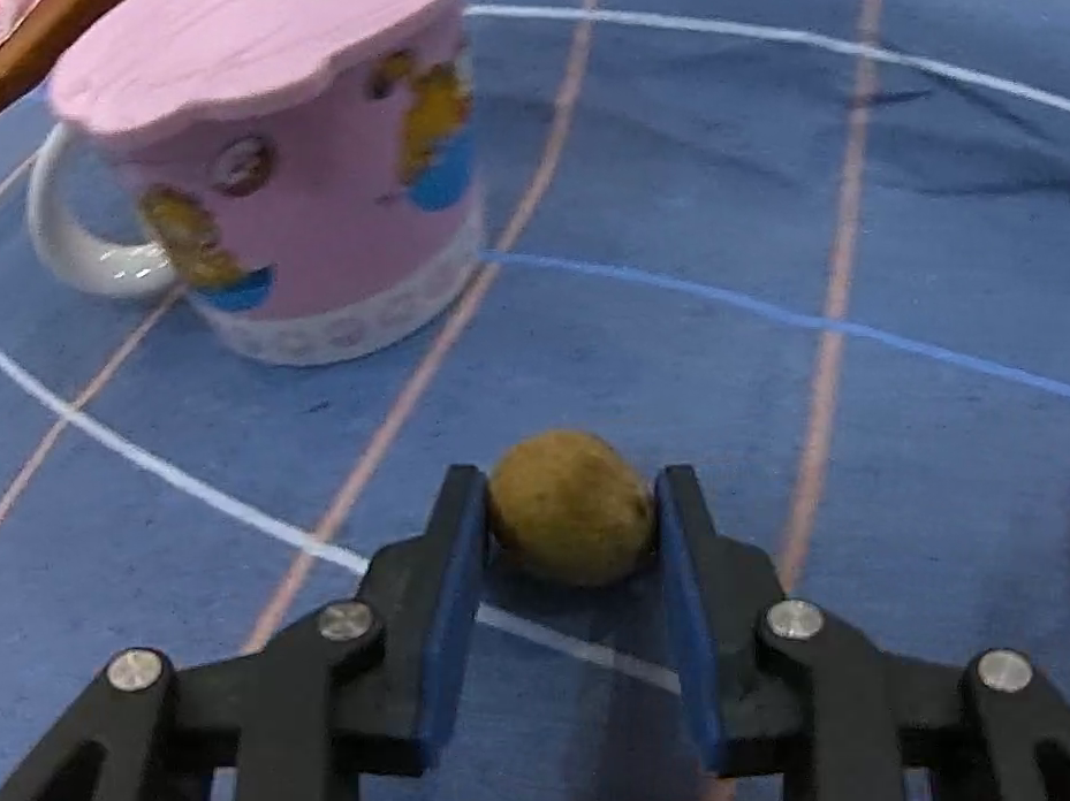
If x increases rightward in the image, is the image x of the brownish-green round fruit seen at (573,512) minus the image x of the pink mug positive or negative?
Positive

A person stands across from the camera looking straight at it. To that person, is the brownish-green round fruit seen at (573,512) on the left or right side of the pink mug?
Left

